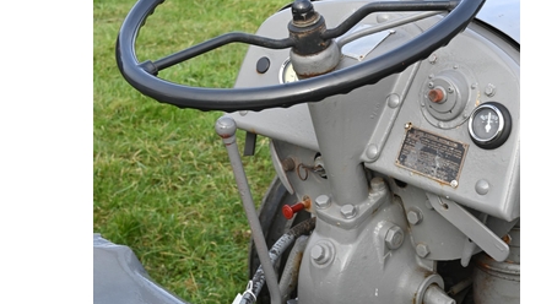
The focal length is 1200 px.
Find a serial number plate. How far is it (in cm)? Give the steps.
Position in the image: (432, 156)
Edge pixels: (402, 145), (461, 166)
Size in the image = sqrt((461 - 402)^2 + (166 - 145)^2) = 63 px
Physical size: about 8.2 cm
Depth = focal length * physical size / size in the image = 1200 * 8.2 / 63 = 156.2 cm
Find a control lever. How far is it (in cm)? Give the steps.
Position in the image: (470, 227)
Edge pixels: (426, 193), (507, 256)
Size in the image = sqrt((507 - 426)^2 + (256 - 193)^2) = 103 px
Physical size: about 13.5 cm
Depth = focal length * physical size / size in the image = 1200 * 13.5 / 103 = 157.3 cm
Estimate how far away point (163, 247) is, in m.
2.443
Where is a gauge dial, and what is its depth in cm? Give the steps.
Position in the image: (490, 125)
Edge pixels: (481, 146), (498, 103)
Size in the image = sqrt((498 - 481)^2 + (146 - 103)^2) = 46 px
Physical size: about 5.9 cm
Depth = focal length * physical size / size in the image = 1200 * 5.9 / 46 = 153.9 cm
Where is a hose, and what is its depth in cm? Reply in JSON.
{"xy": [260, 276], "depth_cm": 173.1}
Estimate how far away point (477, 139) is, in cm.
154.0
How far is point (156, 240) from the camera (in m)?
2.468
